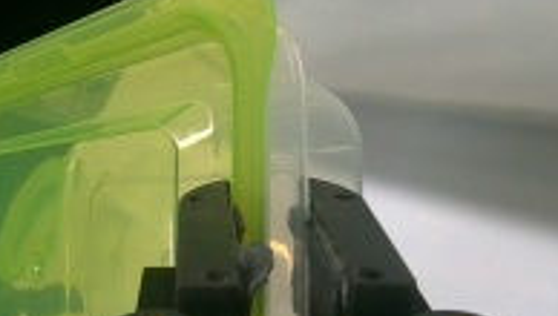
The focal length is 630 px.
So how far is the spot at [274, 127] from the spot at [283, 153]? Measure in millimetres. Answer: 5 millimetres.
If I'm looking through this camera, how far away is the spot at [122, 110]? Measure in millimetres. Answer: 189 millimetres.
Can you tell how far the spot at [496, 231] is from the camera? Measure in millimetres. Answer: 261 millimetres.
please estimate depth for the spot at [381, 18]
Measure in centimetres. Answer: 35 centimetres.
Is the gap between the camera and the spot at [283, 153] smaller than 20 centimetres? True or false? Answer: True.
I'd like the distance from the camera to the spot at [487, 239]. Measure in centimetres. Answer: 26 centimetres.
